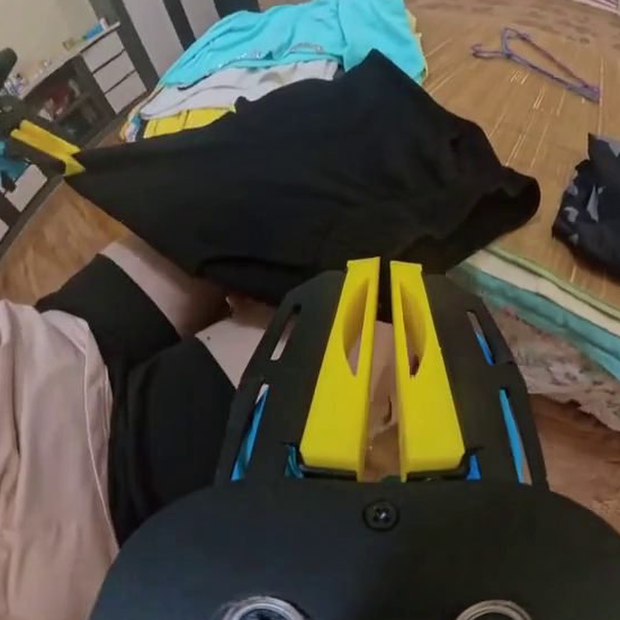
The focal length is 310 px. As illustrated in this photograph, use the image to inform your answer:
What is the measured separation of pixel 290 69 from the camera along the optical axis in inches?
22.79

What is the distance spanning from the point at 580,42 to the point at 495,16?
1.215ft

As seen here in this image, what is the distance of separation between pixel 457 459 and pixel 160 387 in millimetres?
294

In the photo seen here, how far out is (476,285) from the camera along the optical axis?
365 mm

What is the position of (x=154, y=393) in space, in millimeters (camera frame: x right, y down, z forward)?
(-150, 81, 286)

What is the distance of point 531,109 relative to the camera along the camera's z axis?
1.483ft

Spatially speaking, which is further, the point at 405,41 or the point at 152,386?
the point at 405,41

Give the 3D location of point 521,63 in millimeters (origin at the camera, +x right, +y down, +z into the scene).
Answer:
(537, -652, 536)

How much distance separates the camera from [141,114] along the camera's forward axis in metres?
0.756

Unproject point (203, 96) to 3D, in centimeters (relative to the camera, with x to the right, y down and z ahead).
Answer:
(-28.5, -49.8, 64.3)

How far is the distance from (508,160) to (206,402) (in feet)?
1.776

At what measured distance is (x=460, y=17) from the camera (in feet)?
2.542

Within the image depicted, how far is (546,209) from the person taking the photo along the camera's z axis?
1.149 ft

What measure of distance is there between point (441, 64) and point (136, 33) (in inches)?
123.17

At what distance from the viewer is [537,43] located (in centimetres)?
58.5

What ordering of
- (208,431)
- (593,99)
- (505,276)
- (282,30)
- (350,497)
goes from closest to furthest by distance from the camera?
(350,497)
(208,431)
(505,276)
(593,99)
(282,30)

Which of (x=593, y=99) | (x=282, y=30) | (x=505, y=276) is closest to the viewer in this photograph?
(x=505, y=276)

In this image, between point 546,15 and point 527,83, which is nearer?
point 527,83

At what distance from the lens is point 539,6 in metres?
0.772

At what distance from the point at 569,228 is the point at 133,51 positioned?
3.583 meters

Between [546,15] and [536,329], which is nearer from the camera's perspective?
[536,329]

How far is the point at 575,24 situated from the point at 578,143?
1113 millimetres

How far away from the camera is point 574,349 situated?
33.4cm
